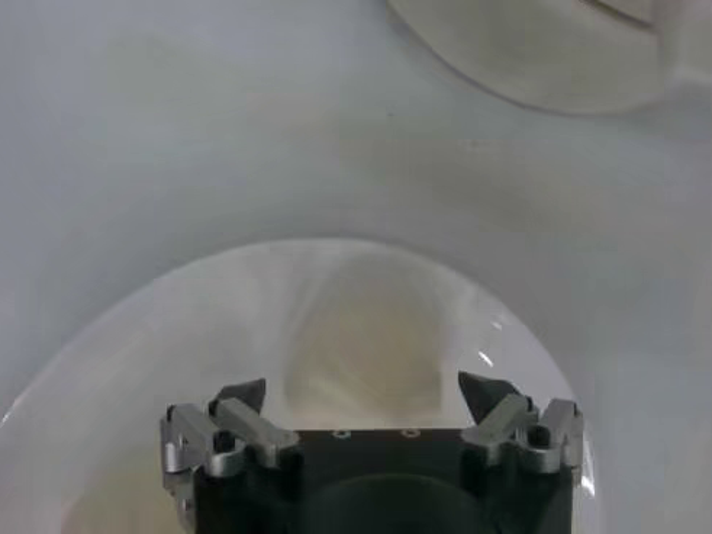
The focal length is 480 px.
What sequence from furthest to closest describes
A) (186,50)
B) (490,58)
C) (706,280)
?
(706,280) → (490,58) → (186,50)

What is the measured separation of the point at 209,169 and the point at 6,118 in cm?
9.4

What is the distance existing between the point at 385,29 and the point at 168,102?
0.396ft

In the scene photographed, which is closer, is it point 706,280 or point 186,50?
point 186,50

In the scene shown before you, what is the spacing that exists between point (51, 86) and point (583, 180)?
28.7 centimetres

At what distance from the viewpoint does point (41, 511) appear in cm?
20.5

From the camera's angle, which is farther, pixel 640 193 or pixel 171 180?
pixel 640 193

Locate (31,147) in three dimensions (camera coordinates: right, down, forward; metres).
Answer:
(-0.152, -0.056, 0.219)

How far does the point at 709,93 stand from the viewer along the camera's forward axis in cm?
30.8

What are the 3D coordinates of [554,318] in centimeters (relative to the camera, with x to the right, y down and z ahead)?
(11.4, 3.0, 27.7)

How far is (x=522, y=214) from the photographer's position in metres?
0.275

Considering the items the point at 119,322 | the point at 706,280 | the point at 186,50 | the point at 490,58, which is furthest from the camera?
the point at 706,280

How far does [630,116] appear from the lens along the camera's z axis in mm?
294

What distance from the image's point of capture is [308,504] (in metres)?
0.129

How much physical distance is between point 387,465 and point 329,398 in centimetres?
10.1

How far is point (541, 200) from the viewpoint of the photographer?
0.912ft

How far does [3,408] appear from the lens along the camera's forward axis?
0.212 meters

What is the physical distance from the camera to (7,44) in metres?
0.219

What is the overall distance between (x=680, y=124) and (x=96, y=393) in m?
0.363

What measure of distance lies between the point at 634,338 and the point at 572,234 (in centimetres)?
7.5

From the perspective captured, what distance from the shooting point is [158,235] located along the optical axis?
0.756 feet

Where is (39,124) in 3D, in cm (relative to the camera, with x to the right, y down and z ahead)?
(-14.9, -6.7, 22.0)

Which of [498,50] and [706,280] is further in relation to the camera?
[706,280]
